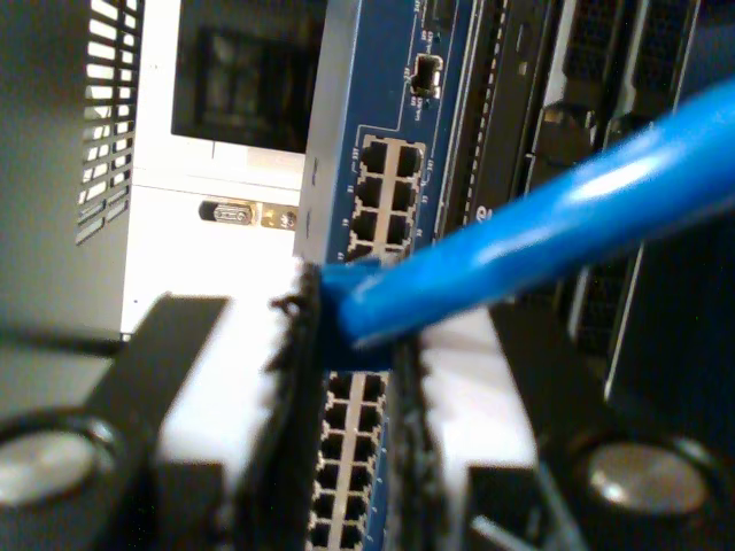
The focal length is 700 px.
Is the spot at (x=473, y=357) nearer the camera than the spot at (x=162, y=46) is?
Yes
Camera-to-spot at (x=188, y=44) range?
Around 257 cm.
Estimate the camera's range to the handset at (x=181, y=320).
I can't see the handset here.
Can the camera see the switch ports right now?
Yes
